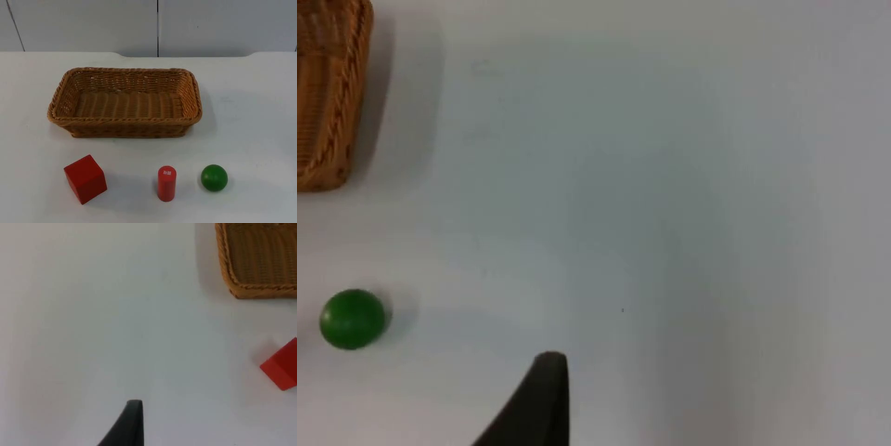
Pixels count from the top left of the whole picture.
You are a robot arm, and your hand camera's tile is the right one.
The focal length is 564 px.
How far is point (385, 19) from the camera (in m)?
0.55
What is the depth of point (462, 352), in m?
0.42
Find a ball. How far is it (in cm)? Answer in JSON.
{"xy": [354, 319], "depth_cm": 40.2}
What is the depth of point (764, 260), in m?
0.43
